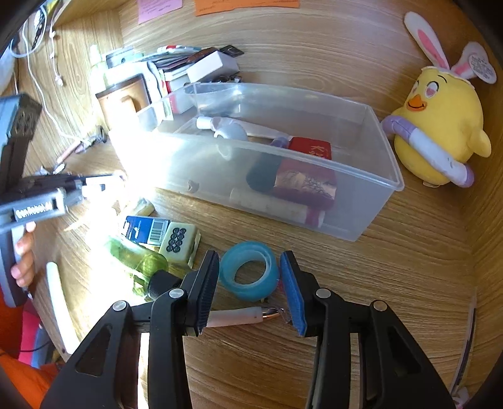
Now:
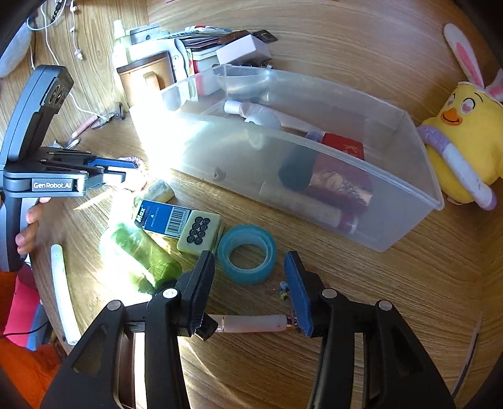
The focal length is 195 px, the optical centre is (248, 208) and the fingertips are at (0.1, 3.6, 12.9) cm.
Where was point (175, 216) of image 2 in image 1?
[156, 227]
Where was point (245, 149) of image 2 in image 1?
[217, 161]
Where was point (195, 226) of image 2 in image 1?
[173, 236]
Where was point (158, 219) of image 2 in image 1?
[141, 231]
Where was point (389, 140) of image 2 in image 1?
[355, 135]
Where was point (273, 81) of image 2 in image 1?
[240, 94]
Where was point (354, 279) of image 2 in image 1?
[329, 270]
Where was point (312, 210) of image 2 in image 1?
[280, 209]
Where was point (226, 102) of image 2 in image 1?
[198, 118]
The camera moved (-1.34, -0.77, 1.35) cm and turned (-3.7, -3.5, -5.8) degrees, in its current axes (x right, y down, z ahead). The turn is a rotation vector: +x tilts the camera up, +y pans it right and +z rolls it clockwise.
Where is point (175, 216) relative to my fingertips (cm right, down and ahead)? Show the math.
Same point in image 1: (156, 227)
Lens distortion: small
Corrected for the turn = (156, 227) rotated by (3.7, 3.5, 5.8) degrees = (170, 206)
Disparity in y = 206 - 216 = -10 px
Pixels from centre = 206 - 208 = -2 px
Depth = (focal length × move down - pixels from centre × move ahead) / disparity = (195 × (-0.77) - (-2) × 1.35) / (-10) = (-150.15 - (-2.7)) / (-10) = -147.45 / (-10) = 14.7 cm
Right of the camera ≈ -5.8 cm
Down from the camera ≈ 0.6 cm
From the fingertips = (right, down, depth) - fingertips = (-5.8, 0.6, 14.7) - (0.1, 3.6, 12.9) = (-5.9, -3.0, 1.8) cm
Is that point where the fingertips would close? no
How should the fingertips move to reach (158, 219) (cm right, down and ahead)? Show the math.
Same point in image 1: (141, 231)
Lens distortion: large, but it mostly cancels out here
Corrected for the turn = (141, 231) rotated by (3.7, 3.5, 5.8) degrees = (155, 208)
Disparity in y = 208 - 219 = -11 px
Pixels from centre = 208 - 208 = 0 px
Depth = (focal length × move down - pixels from centre × move ahead) / disparity = (195 × (-0.77) - 0 × 1.35) / (-11) = (-150.15 - 0) / (-11) = -150.15 / (-11) = 13.7 cm
Right of the camera ≈ -6.7 cm
Down from the camera ≈ 0.8 cm
From the fingertips = (right, down, depth) - fingertips = (-6.7, 0.8, 13.7) - (0.1, 3.6, 12.9) = (-6.8, -2.8, 0.8) cm
Is that point where the fingertips would close? no
